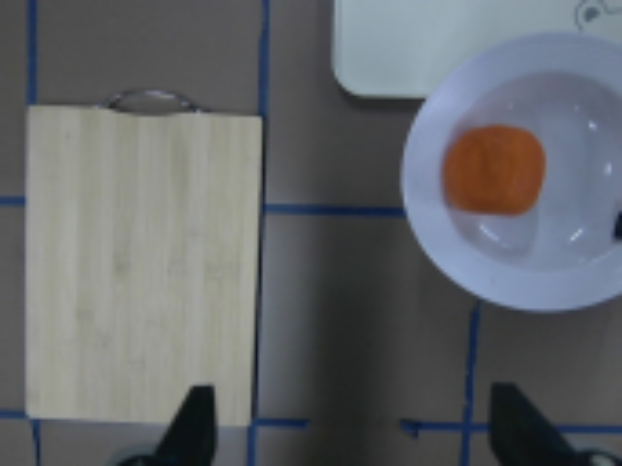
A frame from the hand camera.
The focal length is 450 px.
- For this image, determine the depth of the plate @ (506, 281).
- About 44.3 cm
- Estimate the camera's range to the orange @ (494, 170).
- About 41.8 cm
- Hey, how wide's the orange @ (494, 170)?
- About 9.9 cm
